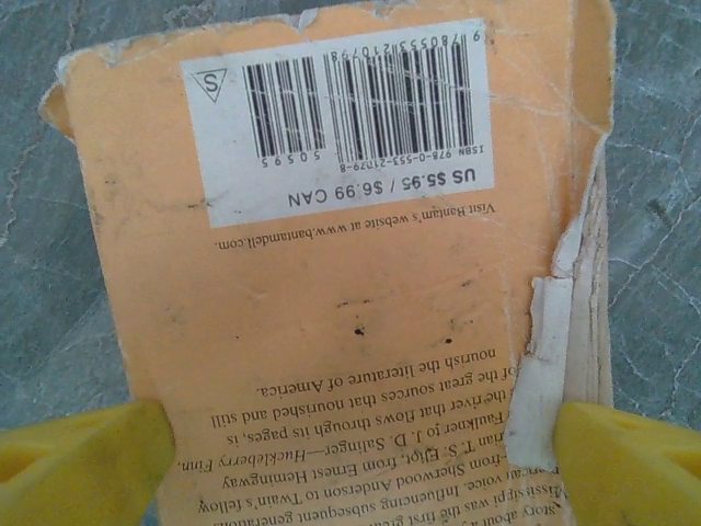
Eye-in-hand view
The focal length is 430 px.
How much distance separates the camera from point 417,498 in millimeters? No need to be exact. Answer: 91
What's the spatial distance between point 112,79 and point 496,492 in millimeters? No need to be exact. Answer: 114
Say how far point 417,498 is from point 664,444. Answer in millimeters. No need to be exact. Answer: 48
